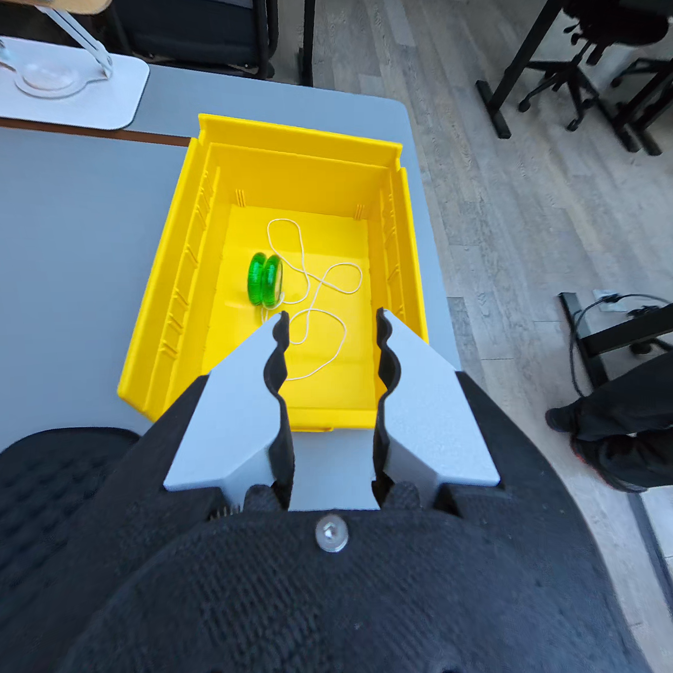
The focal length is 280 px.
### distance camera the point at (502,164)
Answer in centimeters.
The point at (502,164) sits about 172.8 centimeters away.

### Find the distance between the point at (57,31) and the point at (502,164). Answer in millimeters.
That's roughly 2635 millimeters.

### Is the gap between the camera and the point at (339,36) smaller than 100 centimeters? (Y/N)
N

